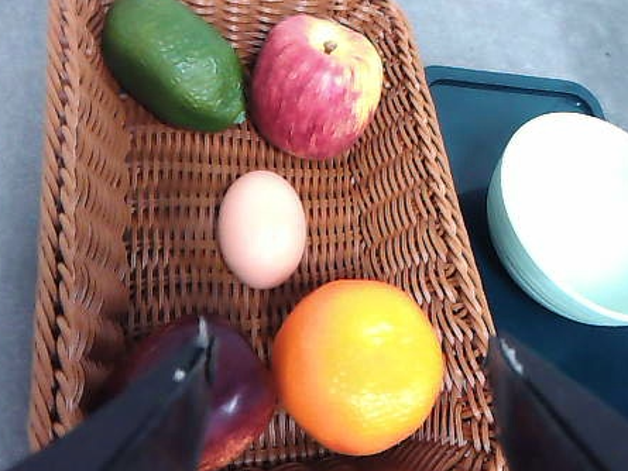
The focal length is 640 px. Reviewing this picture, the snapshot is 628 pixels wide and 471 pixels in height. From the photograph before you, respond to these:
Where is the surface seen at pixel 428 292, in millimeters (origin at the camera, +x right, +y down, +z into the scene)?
(59, 30, 331)

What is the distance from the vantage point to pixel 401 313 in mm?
288

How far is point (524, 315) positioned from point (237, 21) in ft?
0.818

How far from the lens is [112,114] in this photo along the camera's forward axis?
0.342 m

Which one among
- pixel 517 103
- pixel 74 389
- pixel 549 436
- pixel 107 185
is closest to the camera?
pixel 549 436

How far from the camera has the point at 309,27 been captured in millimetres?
335

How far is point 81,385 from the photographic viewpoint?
0.825 ft

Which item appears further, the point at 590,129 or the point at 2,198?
the point at 590,129

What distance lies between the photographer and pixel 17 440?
11.40 inches

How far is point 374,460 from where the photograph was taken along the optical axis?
1.002 feet

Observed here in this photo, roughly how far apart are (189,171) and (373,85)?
0.111 m

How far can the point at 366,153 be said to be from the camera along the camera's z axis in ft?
1.256

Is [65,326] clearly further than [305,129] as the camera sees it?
No

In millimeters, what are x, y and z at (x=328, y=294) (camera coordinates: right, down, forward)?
(6, 27, 293)

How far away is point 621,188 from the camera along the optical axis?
42.4 centimetres

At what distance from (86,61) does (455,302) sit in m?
0.217

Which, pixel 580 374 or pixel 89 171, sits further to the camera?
pixel 580 374

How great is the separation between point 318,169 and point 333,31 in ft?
0.267

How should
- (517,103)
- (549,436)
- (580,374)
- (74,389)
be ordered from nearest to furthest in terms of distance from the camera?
(549,436), (74,389), (580,374), (517,103)

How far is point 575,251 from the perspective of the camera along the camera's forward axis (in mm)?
420

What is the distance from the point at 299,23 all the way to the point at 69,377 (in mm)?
205

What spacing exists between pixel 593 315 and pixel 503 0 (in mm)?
300

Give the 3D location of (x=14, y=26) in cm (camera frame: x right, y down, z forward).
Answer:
(-17.0, -12.0, 37.4)
